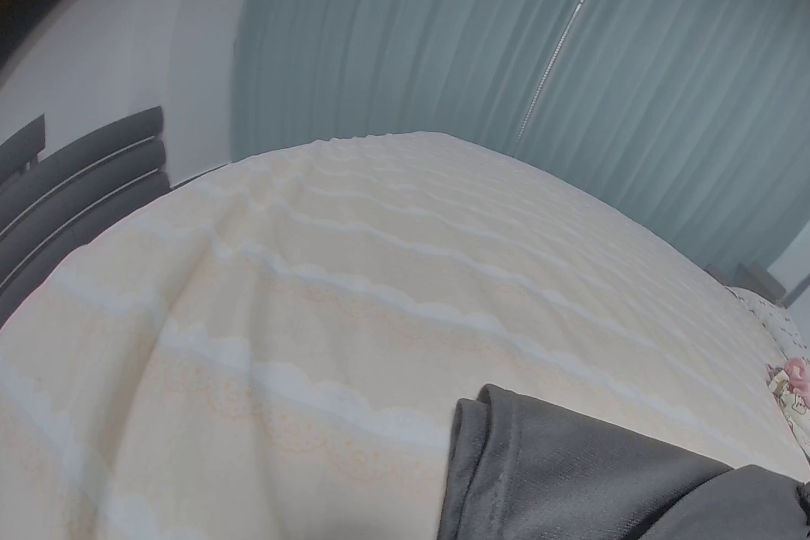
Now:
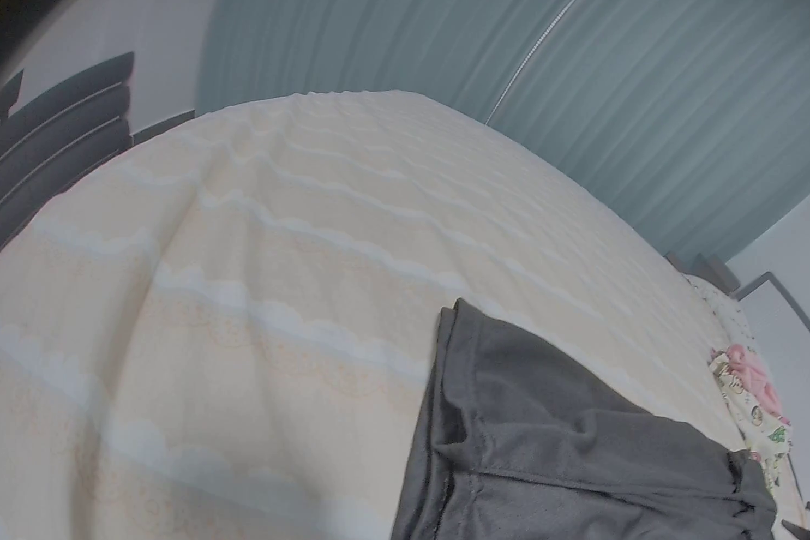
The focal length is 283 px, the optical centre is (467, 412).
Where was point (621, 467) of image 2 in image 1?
[689, 533]
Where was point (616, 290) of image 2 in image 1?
[666, 313]
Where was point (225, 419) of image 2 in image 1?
[219, 504]
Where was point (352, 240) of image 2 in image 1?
[370, 285]
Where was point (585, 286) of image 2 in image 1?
[633, 312]
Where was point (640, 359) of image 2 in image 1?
[700, 390]
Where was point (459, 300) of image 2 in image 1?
moved
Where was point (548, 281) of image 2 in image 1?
[593, 311]
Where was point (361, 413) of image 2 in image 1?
[373, 497]
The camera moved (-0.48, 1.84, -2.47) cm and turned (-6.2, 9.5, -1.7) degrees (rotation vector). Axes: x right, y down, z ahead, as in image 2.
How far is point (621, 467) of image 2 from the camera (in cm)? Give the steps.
Match in image 1: (689, 533)
Lens distortion: too large to triangulate
Depth ≈ 17.7 cm
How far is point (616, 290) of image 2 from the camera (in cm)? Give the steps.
Match in image 1: (666, 313)
Lens distortion: too large to triangulate
Depth ≈ 37.2 cm
